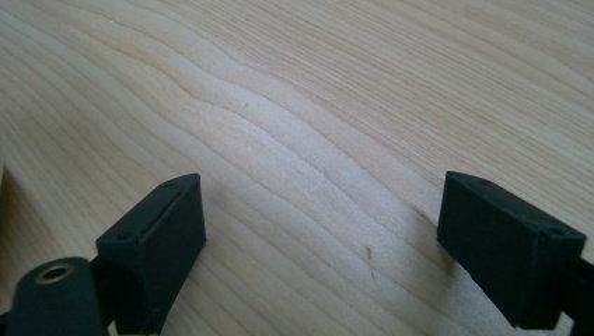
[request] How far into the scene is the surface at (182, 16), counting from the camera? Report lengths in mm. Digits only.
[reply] 158
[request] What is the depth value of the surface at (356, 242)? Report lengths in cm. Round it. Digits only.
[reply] 10
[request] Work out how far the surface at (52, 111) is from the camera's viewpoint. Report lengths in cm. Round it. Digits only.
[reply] 13
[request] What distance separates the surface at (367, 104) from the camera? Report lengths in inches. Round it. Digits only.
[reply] 5
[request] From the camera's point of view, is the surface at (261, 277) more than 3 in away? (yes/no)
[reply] yes
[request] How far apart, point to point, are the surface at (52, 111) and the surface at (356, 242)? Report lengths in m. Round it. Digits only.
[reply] 0.14
